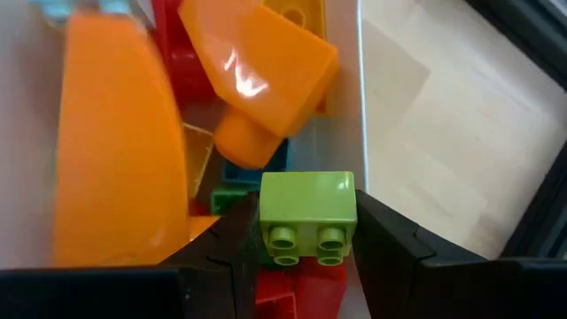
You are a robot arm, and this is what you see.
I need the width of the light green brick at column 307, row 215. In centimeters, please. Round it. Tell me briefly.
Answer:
The real width of the light green brick at column 307, row 215 is roughly 3 cm.
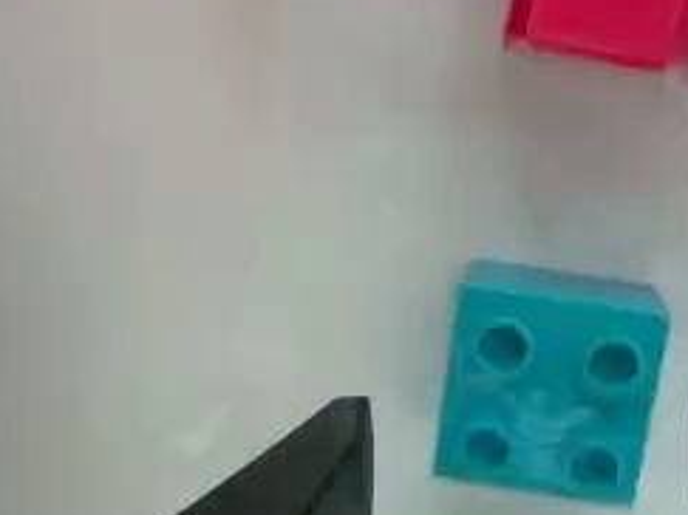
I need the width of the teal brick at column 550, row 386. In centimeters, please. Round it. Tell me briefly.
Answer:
The real width of the teal brick at column 550, row 386 is roughly 3 cm.
